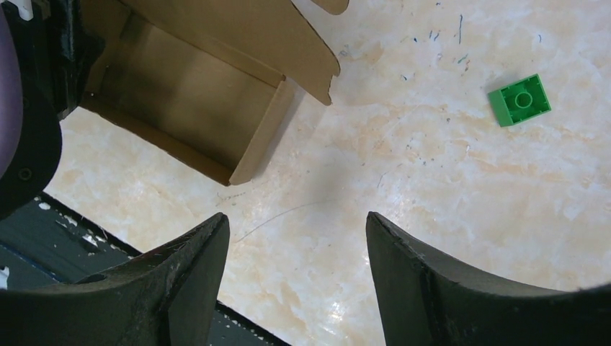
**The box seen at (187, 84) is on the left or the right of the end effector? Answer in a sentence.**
With respect to the fingers, the box seen at (187, 84) is located on the left.

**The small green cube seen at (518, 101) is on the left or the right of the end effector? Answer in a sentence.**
With respect to the fingers, the small green cube seen at (518, 101) is located on the right.

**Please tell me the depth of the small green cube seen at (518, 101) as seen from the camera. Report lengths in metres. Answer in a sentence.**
The distance from the camera to the small green cube seen at (518, 101) is 0.253 metres.

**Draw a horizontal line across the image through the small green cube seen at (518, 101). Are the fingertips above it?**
No.

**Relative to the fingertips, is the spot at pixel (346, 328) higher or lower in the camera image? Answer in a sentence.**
In the camera image, the spot at pixel (346, 328) appears lower than the fingertips.

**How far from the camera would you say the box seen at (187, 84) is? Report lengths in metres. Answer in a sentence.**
The box seen at (187, 84) appears at a camera distance of 0.294 metres.

